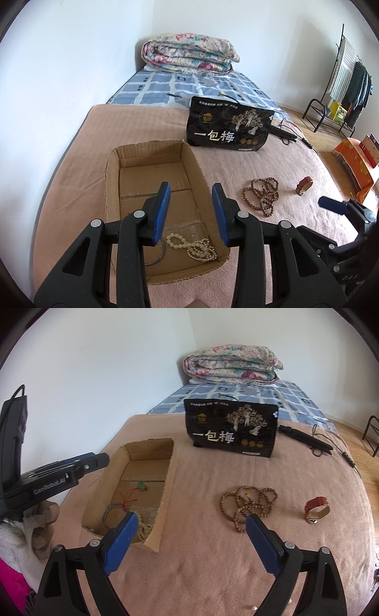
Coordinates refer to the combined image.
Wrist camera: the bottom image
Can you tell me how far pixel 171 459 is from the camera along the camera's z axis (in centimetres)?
30.6

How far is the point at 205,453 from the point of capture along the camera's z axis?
1.310 ft

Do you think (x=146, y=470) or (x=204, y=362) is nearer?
(x=146, y=470)

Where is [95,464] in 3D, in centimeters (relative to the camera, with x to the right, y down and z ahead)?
(-10.9, -0.8, 14.3)

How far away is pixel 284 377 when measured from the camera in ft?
3.35

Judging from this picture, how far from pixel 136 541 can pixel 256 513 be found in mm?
239

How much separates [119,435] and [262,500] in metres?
0.58

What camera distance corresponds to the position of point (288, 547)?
6.4cm

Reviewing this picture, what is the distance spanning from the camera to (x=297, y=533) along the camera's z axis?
8.11 inches

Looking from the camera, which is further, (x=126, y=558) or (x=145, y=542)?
(x=126, y=558)

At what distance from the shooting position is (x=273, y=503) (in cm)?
25.8

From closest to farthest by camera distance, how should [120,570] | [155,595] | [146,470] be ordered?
[155,595], [120,570], [146,470]

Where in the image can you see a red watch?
(316,509)

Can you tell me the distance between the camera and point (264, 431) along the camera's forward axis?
0.31 m

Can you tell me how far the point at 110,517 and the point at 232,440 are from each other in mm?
358

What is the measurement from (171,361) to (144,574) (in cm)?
117.3

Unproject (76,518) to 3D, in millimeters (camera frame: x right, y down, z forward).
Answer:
(-329, 132, 309)

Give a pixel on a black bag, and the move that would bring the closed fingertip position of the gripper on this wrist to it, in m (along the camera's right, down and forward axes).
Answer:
(231, 428), offset (0.101, -0.146, 0.216)

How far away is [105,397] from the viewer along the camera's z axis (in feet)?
1.55
